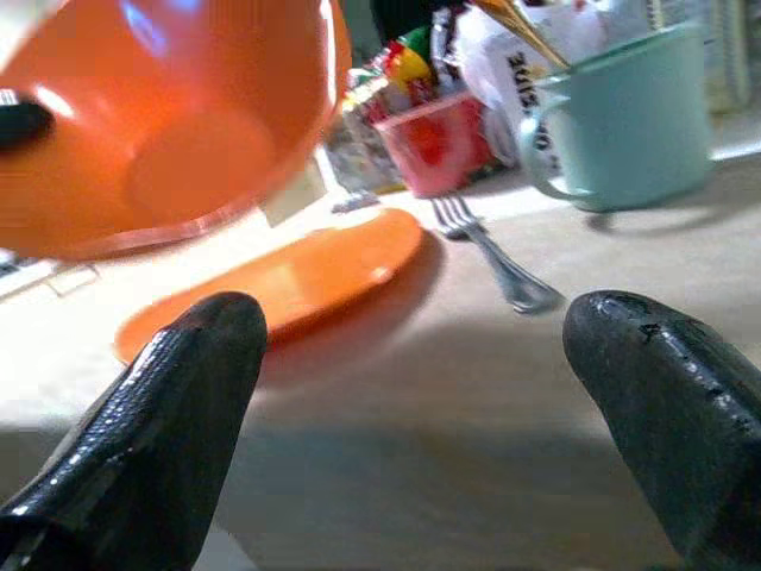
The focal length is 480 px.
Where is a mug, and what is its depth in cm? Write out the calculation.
Location: (624, 113)
Endpoints: (525, 165), (706, 99)
Span in pixels = sqrt((706 - 525)^2 + (165 - 99)^2) = 193 px
Physical span: about 9.4 cm
Distance = focal length * physical span / span in pixels = 480 * 9.4 / 193 = 23.4 cm
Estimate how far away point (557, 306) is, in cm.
19.1
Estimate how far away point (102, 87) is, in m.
0.265
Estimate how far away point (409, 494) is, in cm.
15.9
